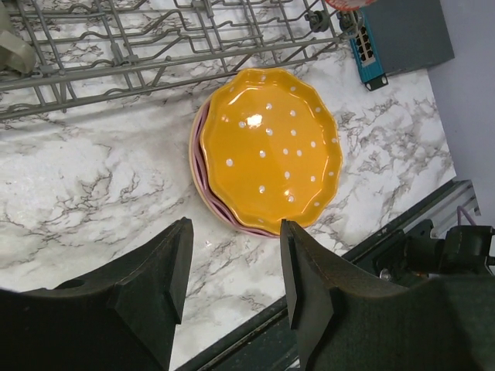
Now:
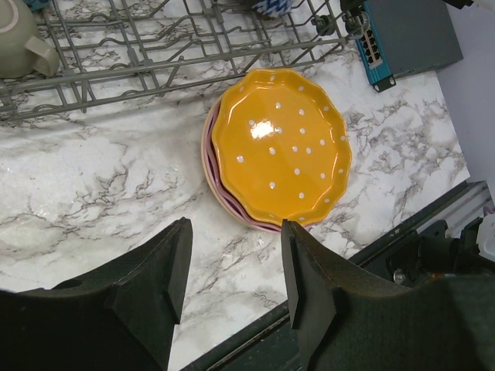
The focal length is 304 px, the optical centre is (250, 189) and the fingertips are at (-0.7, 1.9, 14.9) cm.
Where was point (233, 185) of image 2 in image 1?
[222, 189]
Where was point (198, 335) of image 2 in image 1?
[185, 340]
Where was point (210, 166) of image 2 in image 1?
[198, 169]
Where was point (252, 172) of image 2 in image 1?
[241, 176]
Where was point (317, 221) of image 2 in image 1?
[307, 225]
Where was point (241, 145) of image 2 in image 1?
[231, 148]
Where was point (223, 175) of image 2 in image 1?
[212, 180]
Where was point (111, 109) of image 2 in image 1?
[94, 108]
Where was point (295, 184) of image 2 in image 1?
[285, 187]
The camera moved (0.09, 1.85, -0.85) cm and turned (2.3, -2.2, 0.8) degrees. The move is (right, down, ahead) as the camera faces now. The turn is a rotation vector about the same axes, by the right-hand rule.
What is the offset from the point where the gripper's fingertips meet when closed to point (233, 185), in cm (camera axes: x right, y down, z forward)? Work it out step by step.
Same point in image 1: (222, 189)
Lens distortion: small
With the camera's turn undone = (222, 189) rotated by (-2.3, 2.2, -0.8) degrees = (234, 202)
Parallax in y = 202 - 185 = 17 px
Pixels from centre = 202 - 189 = 13 px
Depth = (focal length * move down - pixels from centre * move ahead) / parallax = (304 * 1.85 - 13 * (-0.85)) / 17 = (562.4 - (-11.05)) / 17 = 573.45 / 17 = 33.7 cm
Right of the camera = (x - centre x) * depth / focal length = (233 - 250) * 33.7 / 304 = -1.9 cm
Down from the camera = (y - centre y) * depth / focal length = (185 - 189) * 33.7 / 304 = -0.4 cm
From the fingertips = (right, down, depth) - fingertips = (-1.9, -0.4, 33.7) - (-0.7, 1.9, 14.9) = (-1.2, -2.3, 18.8) cm
Would closing now pinch that exact spot? no
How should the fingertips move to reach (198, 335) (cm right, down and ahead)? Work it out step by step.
Same point in image 1: (185, 340)
Lens distortion: small
With the camera's turn undone = (185, 340) rotated by (-2.3, 2.2, -0.8) degrees = (198, 355)
Parallax in y = 355 - 335 = 20 px
Pixels from centre = 355 - 189 = 166 px
Depth = (focal length * move down - pixels from centre * move ahead) / parallax = (304 * 1.85 - 166 * (-0.85)) / 20 = (562.4 - (-141.1)) / 20 = 703.5 / 20 = 35.2 cm
Right of the camera = (x - centre x) * depth / focal length = (198 - 250) * 35.2 / 304 = -6.0 cm
Down from the camera = (y - centre y) * depth / focal length = (335 - 189) * 35.2 / 304 = 16.9 cm
From the fingertips = (right, down, depth) - fingertips = (-6.0, 16.9, 35.2) - (-0.7, 1.9, 14.9) = (-5.3, 15.0, 20.3) cm
Would closing now pinch that exact spot? no
